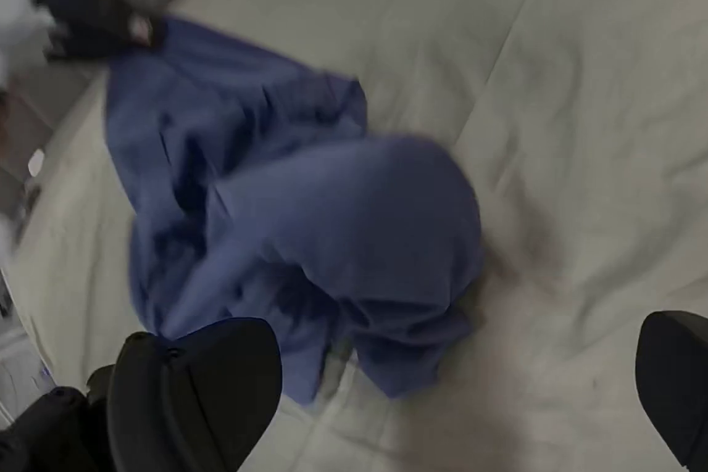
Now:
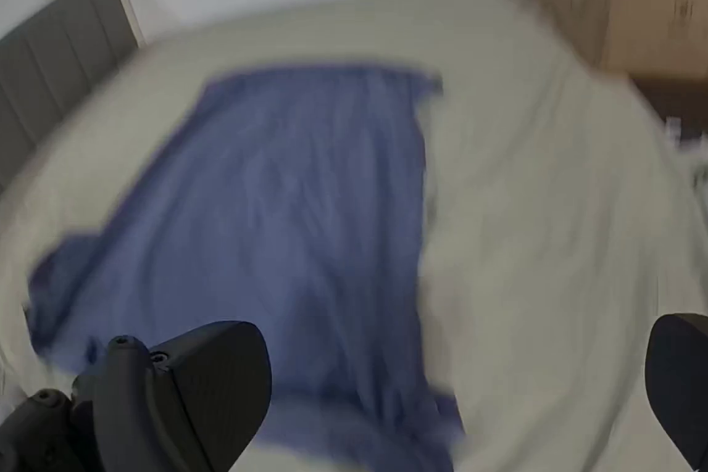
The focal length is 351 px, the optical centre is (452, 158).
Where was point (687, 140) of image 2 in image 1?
out of view
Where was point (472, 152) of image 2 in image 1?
[701, 104]
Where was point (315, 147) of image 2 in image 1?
[467, 77]
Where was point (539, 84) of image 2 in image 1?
out of view
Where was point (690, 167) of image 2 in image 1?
out of view
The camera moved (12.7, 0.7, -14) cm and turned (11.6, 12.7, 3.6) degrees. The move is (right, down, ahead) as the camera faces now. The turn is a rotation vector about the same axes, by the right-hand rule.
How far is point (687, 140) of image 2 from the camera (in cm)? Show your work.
Same point in image 1: out of view, so can't triangulate
Depth ≈ 45.2 cm
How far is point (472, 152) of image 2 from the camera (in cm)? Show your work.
Same point in image 1: (701, 104)
Lens distortion: too large to triangulate
Depth ≈ 43.8 cm
